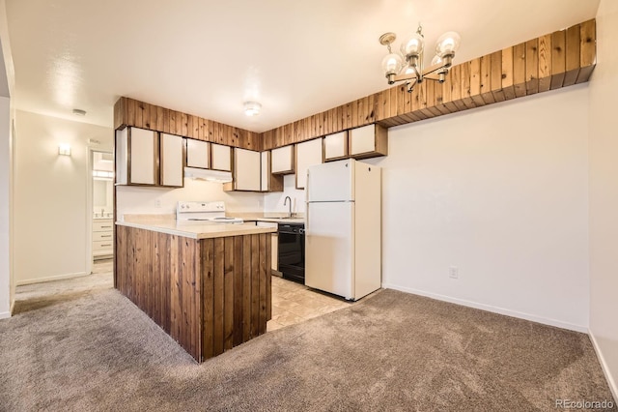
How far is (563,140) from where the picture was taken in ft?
7.40

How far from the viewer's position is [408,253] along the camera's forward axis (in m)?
3.19

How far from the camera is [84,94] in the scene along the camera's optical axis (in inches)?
120

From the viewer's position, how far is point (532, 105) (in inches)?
94.7

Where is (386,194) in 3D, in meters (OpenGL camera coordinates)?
(1.00, 0.14, -3.38)

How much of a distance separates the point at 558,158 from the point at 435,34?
1.52 meters

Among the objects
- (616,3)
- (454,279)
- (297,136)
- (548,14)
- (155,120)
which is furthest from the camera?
(297,136)

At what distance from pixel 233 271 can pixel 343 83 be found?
2.24m

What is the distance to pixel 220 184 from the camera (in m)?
4.54

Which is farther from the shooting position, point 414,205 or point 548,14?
point 414,205

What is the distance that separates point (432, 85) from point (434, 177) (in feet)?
3.20

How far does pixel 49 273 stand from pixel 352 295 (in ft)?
14.1

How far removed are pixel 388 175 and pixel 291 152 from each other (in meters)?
1.61

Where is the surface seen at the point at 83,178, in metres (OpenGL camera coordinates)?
(-3.42, 0.42, -3.97)

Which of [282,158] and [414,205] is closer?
[414,205]

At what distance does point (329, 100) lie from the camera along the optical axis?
3293mm

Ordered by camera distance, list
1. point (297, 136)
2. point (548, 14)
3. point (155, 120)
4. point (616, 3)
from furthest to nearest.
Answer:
point (297, 136), point (155, 120), point (548, 14), point (616, 3)

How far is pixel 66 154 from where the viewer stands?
3820mm

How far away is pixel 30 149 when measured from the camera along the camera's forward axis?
358cm

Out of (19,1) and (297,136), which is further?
(297,136)

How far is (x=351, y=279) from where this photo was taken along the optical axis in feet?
9.47

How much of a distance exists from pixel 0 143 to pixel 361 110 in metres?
3.63

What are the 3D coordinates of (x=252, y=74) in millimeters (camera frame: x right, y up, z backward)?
(-572, 1326, -2648)
